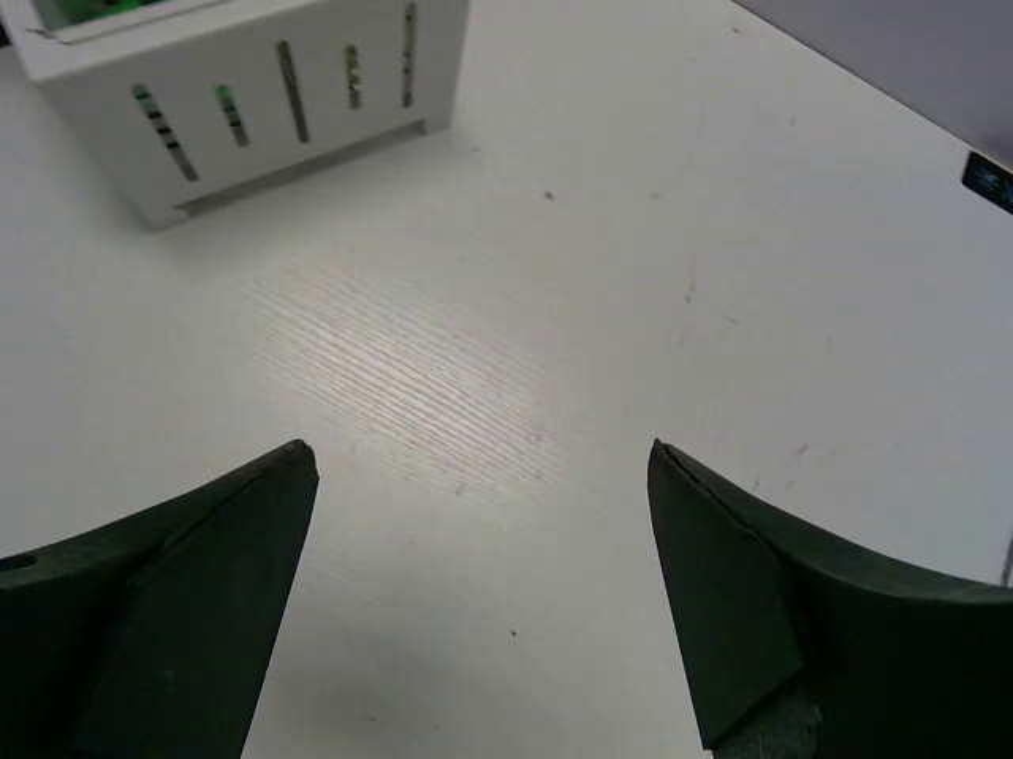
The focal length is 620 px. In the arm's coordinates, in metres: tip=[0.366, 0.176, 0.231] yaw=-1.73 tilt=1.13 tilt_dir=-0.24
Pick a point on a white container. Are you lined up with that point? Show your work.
White container: pixel (195, 98)
Going straight down, the gripper lands at: (430, 502)
Error right in the image ≈ -0.117 m
Error up in the image ≈ 0.170 m
Image right, in the arm's axes = (cos(yaw), sin(yaw)) = (cos(-1.73), sin(-1.73)) = (-0.159, -0.987)
Image up, in the arm's axes = (-sin(yaw), cos(yaw)) = (0.987, -0.159)
Move = error right × image right + error up × image up = -0.117 × (-0.159, -0.987) + 0.170 × (0.987, -0.159) = (0.186, 0.088) m
Goal = tip + move = (0.366, 0.176) + (0.186, 0.088) = (0.552, 0.264) m
Distance to move = √(0.186² + 0.088²) = 0.206 m
Lined up (within 0.02 m)? 0.206 ≥ 0.02, so no
